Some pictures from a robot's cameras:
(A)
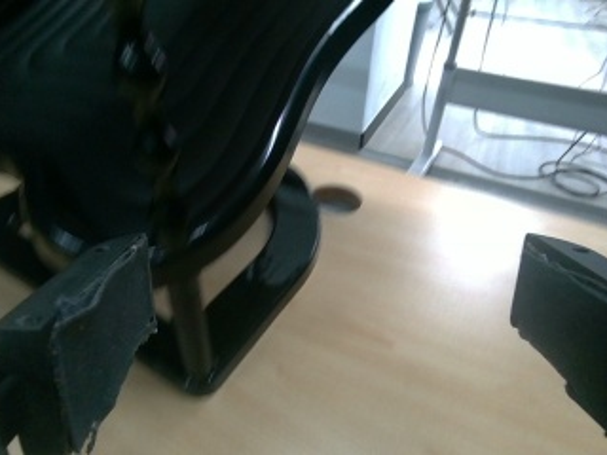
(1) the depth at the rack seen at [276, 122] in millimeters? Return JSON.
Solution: {"value_mm": 180}
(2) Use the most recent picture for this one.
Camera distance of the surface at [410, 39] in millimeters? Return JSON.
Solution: {"value_mm": 2143}
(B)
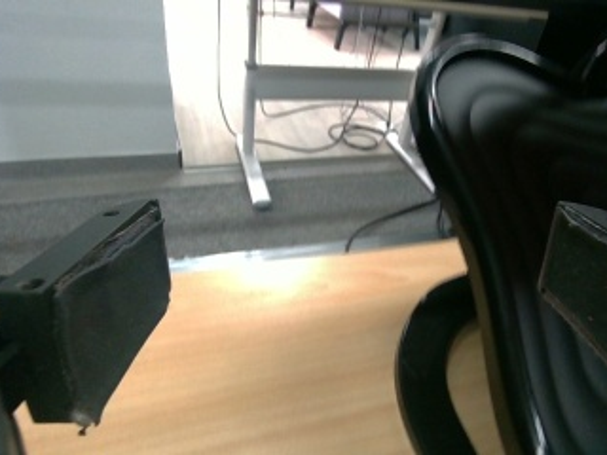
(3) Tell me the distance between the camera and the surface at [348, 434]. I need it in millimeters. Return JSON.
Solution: {"value_mm": 284}
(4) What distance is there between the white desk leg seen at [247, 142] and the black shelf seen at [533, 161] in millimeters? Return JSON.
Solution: {"value_mm": 1531}
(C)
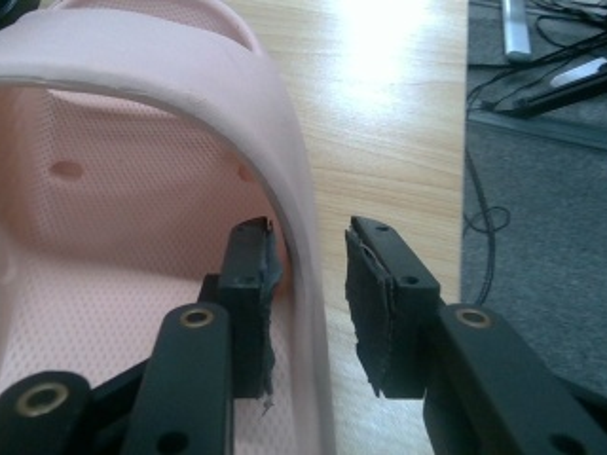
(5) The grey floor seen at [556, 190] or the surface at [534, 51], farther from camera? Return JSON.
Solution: {"value": "surface at [534, 51]"}
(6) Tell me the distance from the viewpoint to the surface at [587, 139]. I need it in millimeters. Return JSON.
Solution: {"value_mm": 1088}
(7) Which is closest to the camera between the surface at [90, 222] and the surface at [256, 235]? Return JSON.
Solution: {"value": "surface at [256, 235]"}
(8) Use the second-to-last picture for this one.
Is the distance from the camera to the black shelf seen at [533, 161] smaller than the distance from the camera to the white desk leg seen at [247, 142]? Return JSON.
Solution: {"value": true}
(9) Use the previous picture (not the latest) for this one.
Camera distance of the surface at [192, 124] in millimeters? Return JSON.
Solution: {"value_mm": 1924}
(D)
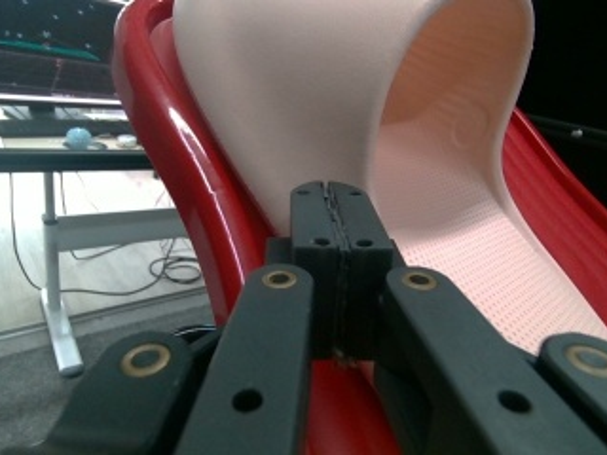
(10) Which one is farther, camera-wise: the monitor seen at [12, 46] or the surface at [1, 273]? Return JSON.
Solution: {"value": "surface at [1, 273]"}
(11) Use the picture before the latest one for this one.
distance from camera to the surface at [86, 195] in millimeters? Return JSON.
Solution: {"value_mm": 142}
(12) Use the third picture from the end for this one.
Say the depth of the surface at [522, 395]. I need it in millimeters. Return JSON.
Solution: {"value_mm": 176}
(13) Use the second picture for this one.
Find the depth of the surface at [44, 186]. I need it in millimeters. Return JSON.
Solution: {"value_mm": 1444}
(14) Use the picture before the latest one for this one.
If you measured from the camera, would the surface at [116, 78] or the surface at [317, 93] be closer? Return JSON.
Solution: {"value": "surface at [116, 78]"}
